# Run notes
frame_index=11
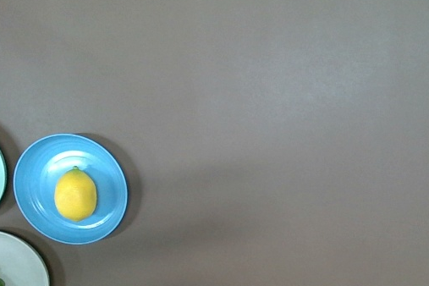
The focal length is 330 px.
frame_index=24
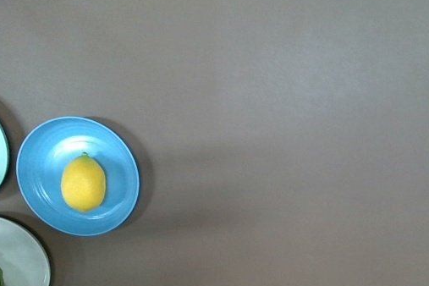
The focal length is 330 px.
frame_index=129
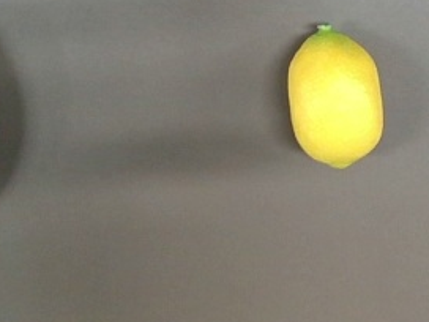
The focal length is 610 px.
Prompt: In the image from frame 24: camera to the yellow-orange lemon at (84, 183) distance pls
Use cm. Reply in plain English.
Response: From where the picture was taken, the yellow-orange lemon at (84, 183) is about 49.1 cm away.

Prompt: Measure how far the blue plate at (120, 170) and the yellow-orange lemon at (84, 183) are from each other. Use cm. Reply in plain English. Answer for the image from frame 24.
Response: The distance from the blue plate at (120, 170) to the yellow-orange lemon at (84, 183) is 6.2 cm.

